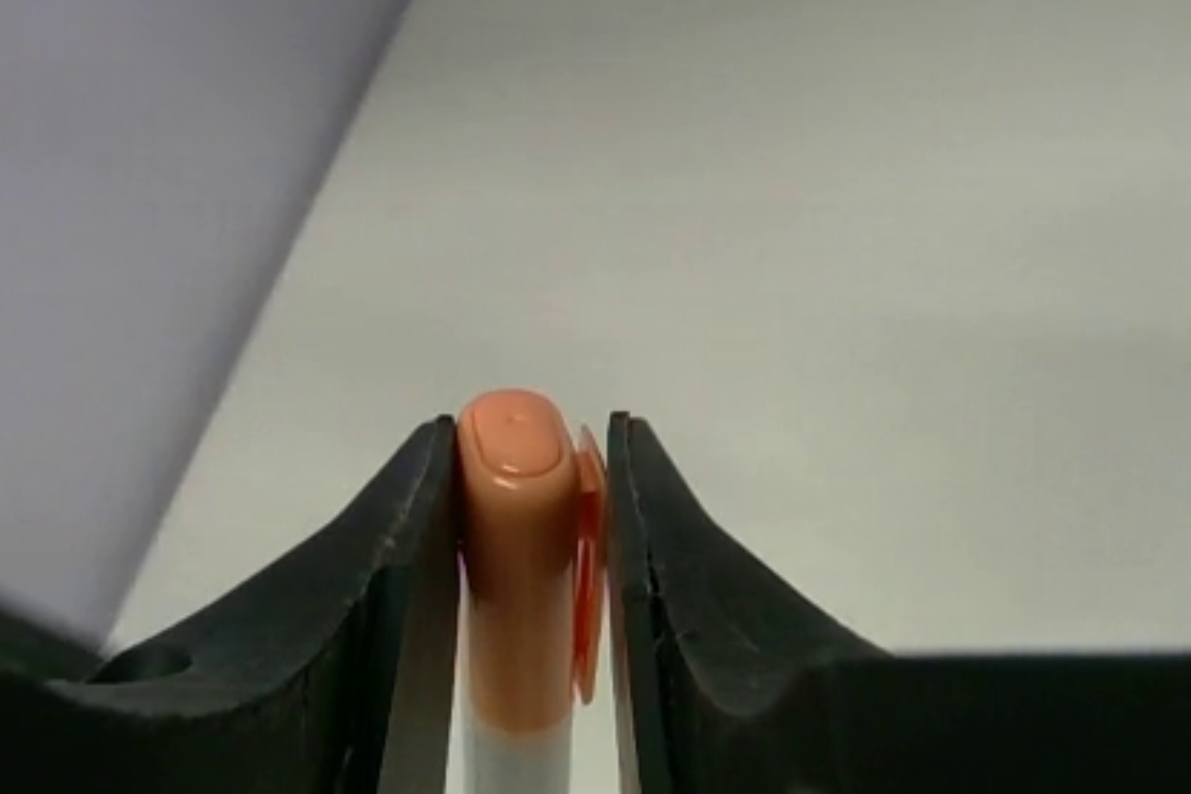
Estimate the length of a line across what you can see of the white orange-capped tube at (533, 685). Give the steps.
Real size ≈ 1.7 cm
Opposite edges: (467, 687), (591, 684)
Size in the image = √((591 − 467)² + (687 − 684)²) = 124 px
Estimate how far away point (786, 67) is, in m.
0.576
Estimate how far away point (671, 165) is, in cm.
60.0
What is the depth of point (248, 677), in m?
0.071
